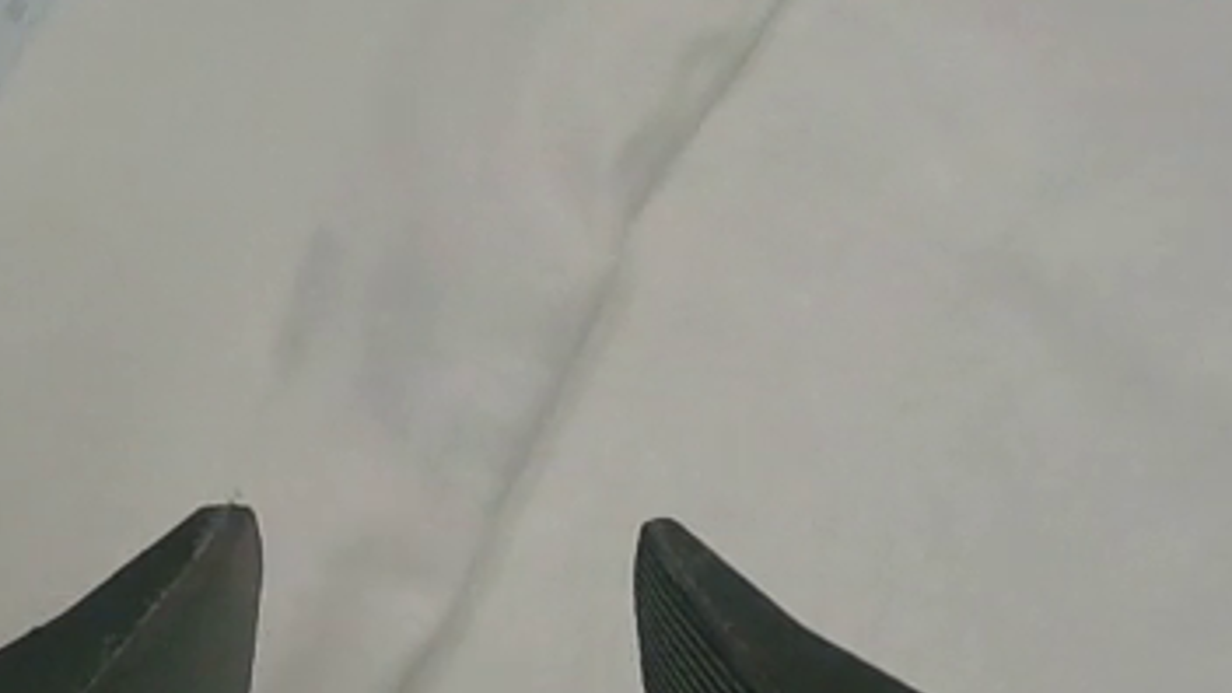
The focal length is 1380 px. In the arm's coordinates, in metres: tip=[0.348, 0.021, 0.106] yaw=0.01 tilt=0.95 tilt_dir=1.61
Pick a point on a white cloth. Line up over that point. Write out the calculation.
White cloth: at (1100, 313)
Where the gripper would land: (466, 521)
Offset right in the picture: about 0.110 m
Offset up in the picture: about 0.036 m
Picture right, in the arm's axes = (cos(yaw), sin(yaw)) = (cos(0.01), sin(0.01)) = (1.000, 0.010)
Picture up, in the arm's axes = (-sin(yaw), cos(yaw)) = (-0.010, 1.000)
Move = offset right * picture right + offset up * picture up = 0.110 * (1.000, 0.010) + 0.036 * (-0.010, 1.000) = (0.110, 0.037) m
Goal = tip + move = (0.348, 0.021) + (0.110, 0.037) = (0.458, 0.058) m
Length of the move = sqrt(0.110^2 + 0.037^2) = 0.116 m
Lined up to begin with (within 0.02 m)? 0.116 >= 0.02, so no
